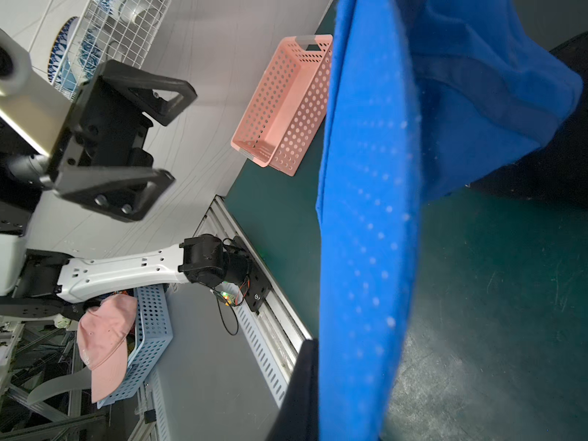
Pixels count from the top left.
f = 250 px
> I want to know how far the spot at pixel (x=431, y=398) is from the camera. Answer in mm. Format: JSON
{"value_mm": 297}
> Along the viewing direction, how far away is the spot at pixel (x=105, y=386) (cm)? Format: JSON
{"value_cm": 71.4}
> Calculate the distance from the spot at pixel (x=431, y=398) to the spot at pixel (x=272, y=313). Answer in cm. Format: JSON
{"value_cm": 31.3}
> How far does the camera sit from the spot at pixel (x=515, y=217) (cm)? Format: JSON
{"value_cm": 28.5}
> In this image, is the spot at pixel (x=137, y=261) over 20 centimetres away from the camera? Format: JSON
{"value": true}
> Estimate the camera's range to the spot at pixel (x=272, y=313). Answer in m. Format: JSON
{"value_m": 0.525}
